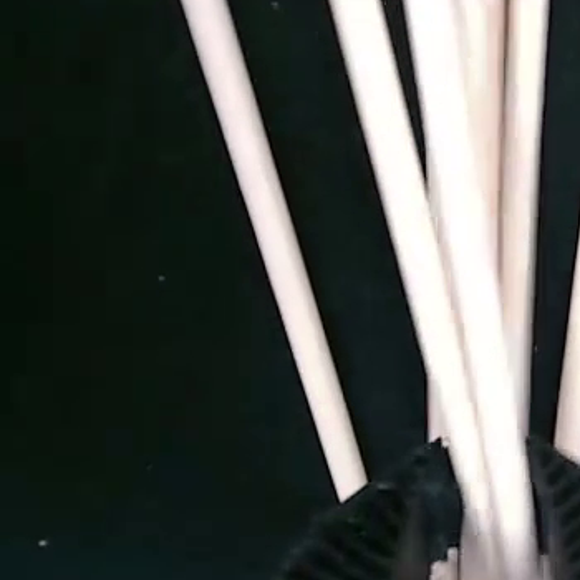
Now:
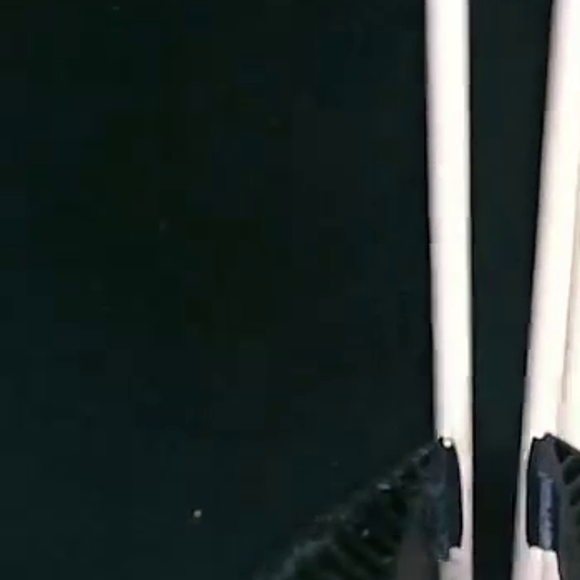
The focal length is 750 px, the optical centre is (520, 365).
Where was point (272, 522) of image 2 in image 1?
[118, 538]
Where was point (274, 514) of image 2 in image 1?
[117, 530]
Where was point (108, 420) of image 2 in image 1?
out of view
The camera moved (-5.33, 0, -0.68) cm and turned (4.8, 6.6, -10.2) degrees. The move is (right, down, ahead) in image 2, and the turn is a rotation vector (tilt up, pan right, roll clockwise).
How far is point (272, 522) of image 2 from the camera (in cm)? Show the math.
Match in image 1: (118, 538)
Lens distortion: small
Without the rotation = (118, 538) rotated by (-4.8, -6.6, 10.2) degrees = (-44, 531)
Parallax in x = -44 - 272 = -316 px
Pixels from centre = -44 - 520 = -564 px
Depth = (focal length · move right - pixels from centre · move ahead) / parallax = (750 · (-5.33) - (-564) · (-0.68)) / (-316) = (-3997.5 - 383.52) / (-316) = -4381.02 / (-316) = 13.9 cm
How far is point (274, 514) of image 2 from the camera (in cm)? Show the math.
Match in image 1: (117, 530)
Lens distortion: small
Without the rotation = (117, 530) rotated by (-4.8, -6.6, 10.2) degrees = (-43, 522)
Parallax in x = -43 - 274 = -317 px
Pixels from centre = -43 - 520 = -563 px
Depth = (focal length · move right - pixels from centre · move ahead) / parallax = (750 · (-5.33) - (-563) · (-0.68)) / (-317) = (-3997.5 - 382.84) / (-317) = -4380.34 / (-317) = 13.8 cm
